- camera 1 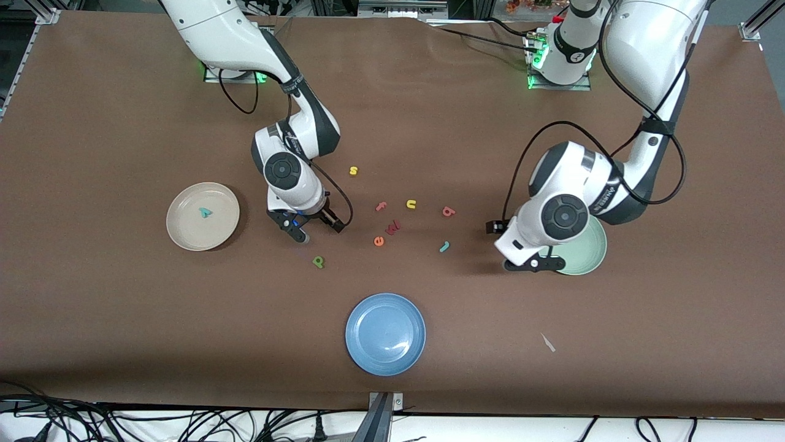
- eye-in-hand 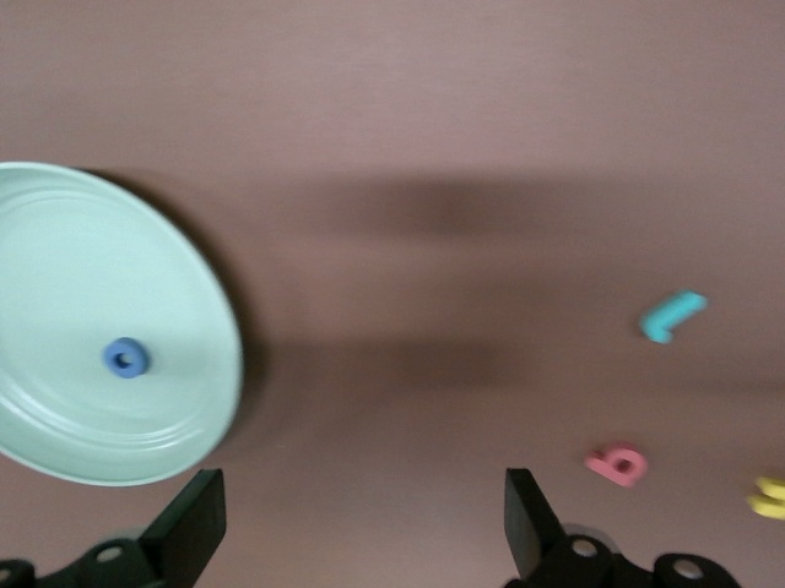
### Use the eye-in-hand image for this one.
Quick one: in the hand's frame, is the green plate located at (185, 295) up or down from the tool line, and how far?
up: 0.055 meters

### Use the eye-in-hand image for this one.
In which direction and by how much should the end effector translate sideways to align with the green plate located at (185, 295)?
left: 0.111 meters

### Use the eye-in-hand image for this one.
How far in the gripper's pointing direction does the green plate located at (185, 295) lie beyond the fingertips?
0.112 meters

